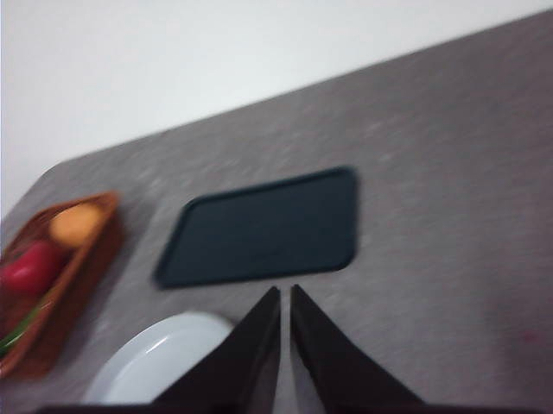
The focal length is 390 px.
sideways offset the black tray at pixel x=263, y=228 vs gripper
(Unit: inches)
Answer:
left: 1.0
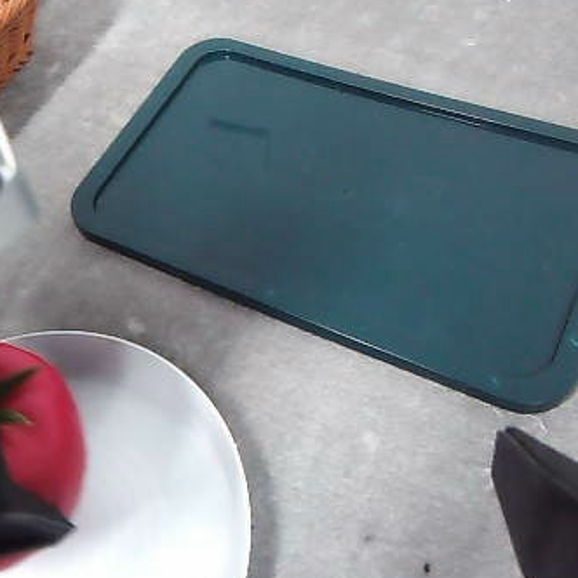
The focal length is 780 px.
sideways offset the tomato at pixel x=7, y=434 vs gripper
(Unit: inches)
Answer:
left: 2.6
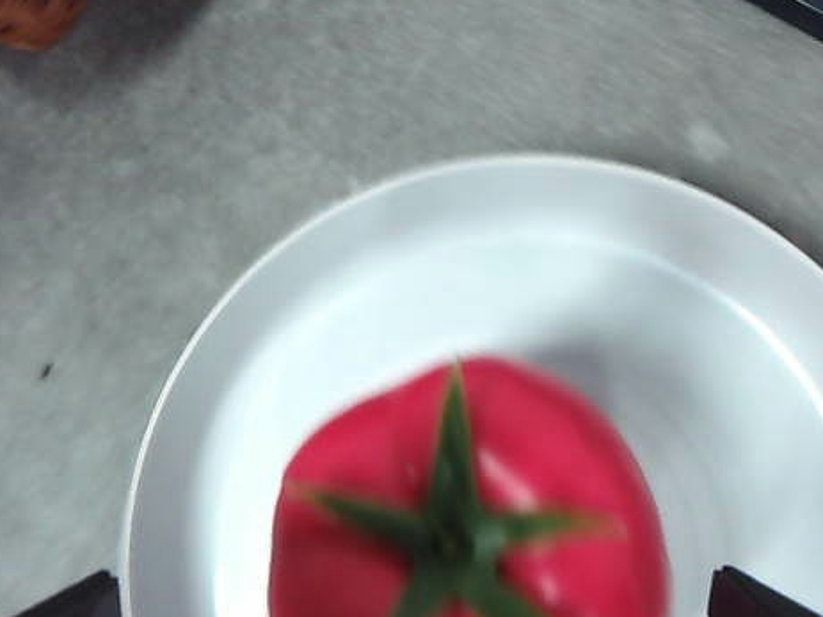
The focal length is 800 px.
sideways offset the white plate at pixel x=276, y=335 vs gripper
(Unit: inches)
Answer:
left: 1.4
